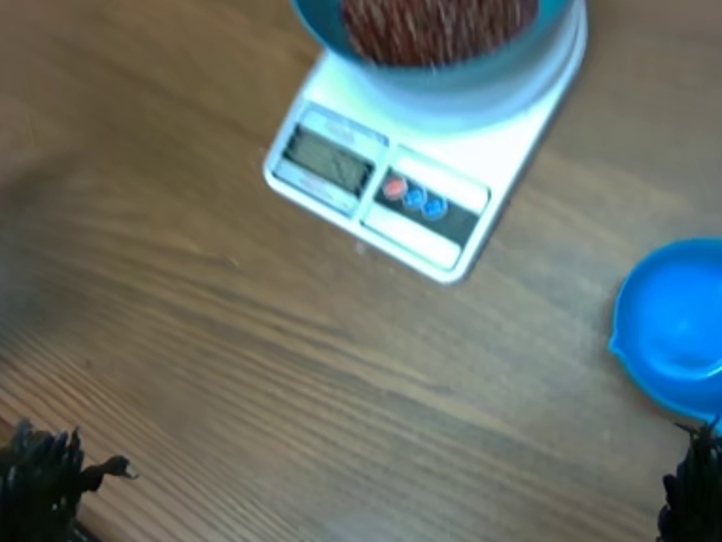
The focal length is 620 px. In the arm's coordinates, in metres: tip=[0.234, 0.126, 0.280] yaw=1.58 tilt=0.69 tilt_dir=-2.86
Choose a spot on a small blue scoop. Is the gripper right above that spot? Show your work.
Small blue scoop: pixel (711, 325)
Going straight down, the gripper lands at: (491, 410)
Offset right in the image ≈ 0.123 m
Offset up in the image ≈ 0.046 m
Image right, in the arm's axes = (cos(yaw), sin(yaw)) = (cos(1.58), sin(1.58)) = (-0.009, 1.000)
Image up, in the arm's axes = (-sin(yaw), cos(yaw)) = (-1.000, -0.009)
Move = offset right × image right + offset up × image up = 0.123 × (-0.009, 1.000) + 0.046 × (-1.000, -0.009) = (-0.047, 0.123) m
Goal = tip + move = (0.234, 0.126) + (-0.047, 0.123) = (0.187, 0.249) m
Distance to move = √((-0.047)² + 0.123²) = 0.132 m
Lined up (within 0.02 m)? 0.132 ≥ 0.02, so no
